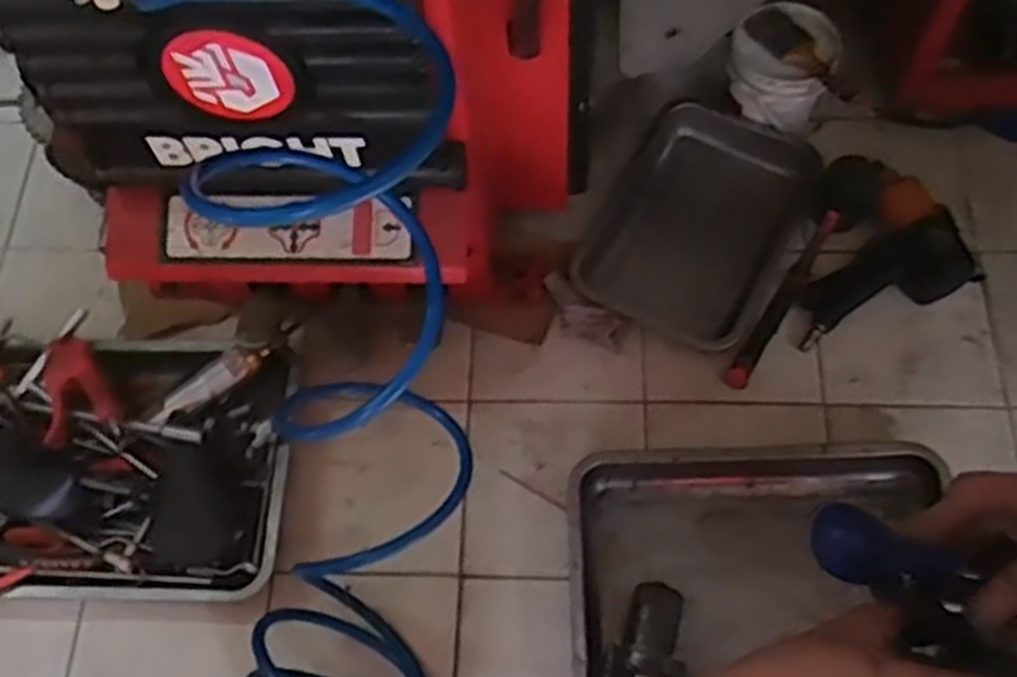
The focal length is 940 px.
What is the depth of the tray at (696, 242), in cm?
112.2
